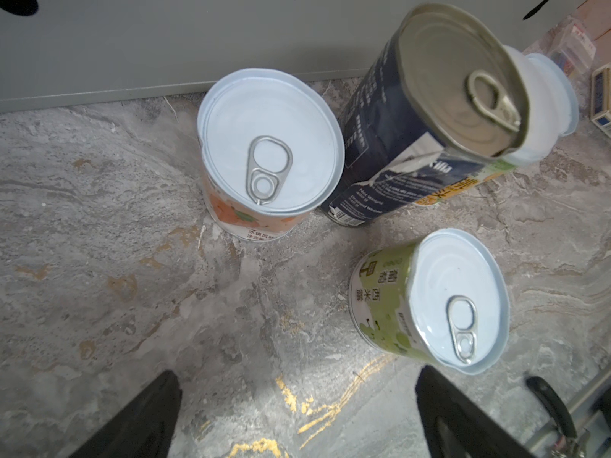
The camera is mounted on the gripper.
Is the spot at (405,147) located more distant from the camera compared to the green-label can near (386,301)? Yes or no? No.
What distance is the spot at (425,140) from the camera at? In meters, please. Roughly 0.11 m.
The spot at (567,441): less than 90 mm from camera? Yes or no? No.
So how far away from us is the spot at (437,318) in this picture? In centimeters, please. Roughly 14 cm.
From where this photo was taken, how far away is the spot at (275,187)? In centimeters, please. Roughly 13 cm.
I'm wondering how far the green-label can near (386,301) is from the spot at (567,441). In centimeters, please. Roughly 23 cm.
